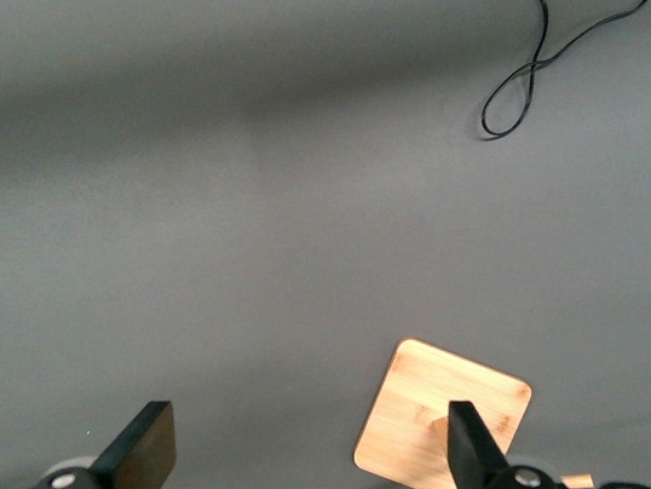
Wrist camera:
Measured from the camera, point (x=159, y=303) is 535 mm away.
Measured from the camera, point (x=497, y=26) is 505 mm away.
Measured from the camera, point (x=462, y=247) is 520 mm away.
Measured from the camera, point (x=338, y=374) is 533 mm away.
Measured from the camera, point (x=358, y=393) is 533 mm away.
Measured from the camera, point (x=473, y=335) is 525 mm away.
